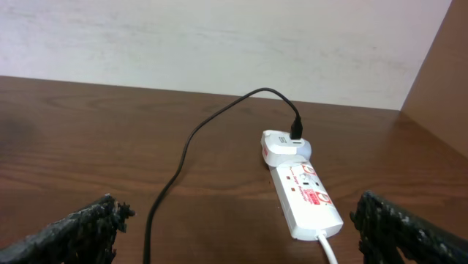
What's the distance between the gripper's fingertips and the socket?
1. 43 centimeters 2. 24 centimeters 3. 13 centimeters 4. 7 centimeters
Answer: 2
